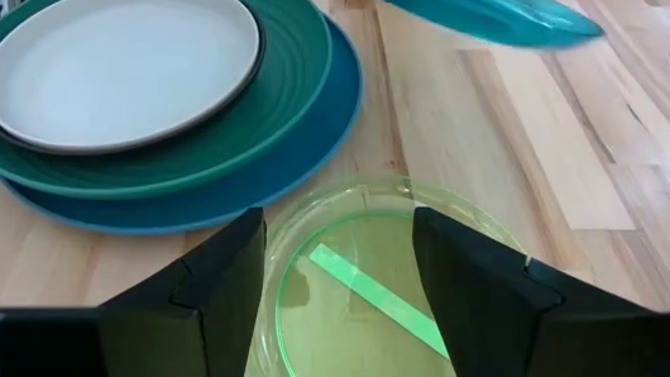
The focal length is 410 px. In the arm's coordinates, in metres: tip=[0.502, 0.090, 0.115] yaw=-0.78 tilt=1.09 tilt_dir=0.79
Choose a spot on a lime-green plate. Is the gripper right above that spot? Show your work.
Lime-green plate: at (367, 282)
Where the gripper would land: (326, 353)
Error right in the image ≈ 0.023 m
Error up in the image ≈ 0.035 m
Image right, in the arm's axes = (cos(yaw), sin(yaw)) = (cos(-0.78), sin(-0.78)) = (0.711, -0.703)
Image up, in the arm's axes = (-sin(yaw), cos(yaw)) = (0.703, 0.711)
Move = error right × image right + error up × image up = 0.023 × (0.711, -0.703) + 0.035 × (0.703, 0.711) = (0.041, 0.009) m
Target = tip + move = (0.502, 0.090) + (0.041, 0.009) = (0.543, 0.099) m
Length of the move = √(0.041² + 0.009²) = 0.042 m
Lined up (within 0.02 m)? 0.042 ≥ 0.02, so no
